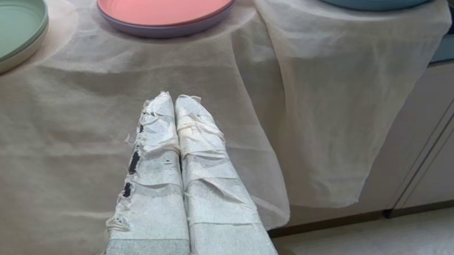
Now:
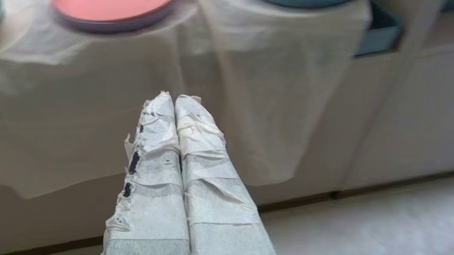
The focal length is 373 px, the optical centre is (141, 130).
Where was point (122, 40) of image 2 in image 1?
[178, 47]
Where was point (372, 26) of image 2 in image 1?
[451, 31]
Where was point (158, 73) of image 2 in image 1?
[214, 82]
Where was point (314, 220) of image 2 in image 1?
[367, 241]
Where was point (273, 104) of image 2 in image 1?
[336, 116]
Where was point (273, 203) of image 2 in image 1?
[320, 221]
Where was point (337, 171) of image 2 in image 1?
[395, 188]
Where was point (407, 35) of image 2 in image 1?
out of view
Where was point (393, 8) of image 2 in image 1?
out of view
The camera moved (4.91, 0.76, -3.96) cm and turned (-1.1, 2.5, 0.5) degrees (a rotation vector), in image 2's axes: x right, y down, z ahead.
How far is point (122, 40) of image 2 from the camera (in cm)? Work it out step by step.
In image 1: (178, 47)
Lens distortion: small
Corrected for the turn = (178, 47) rotated by (1.1, -2.5, -0.5) degrees = (161, 39)
Shift in x = 161 - 122 = 39 px
Pixels from centre = 161 - 141 = 20 px
Depth = (focal length * move right - pixels from centre * move ahead) / shift = (373 * 4.91 - 20 * (-3.96)) / 39 = (1831.43 - (-79.2)) / 39 = 1910.63 / 39 = 49.0 cm
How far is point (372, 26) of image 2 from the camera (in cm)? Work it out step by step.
In image 1: (451, 31)
Lens distortion: too large to triangulate
Depth ≈ 57.0 cm
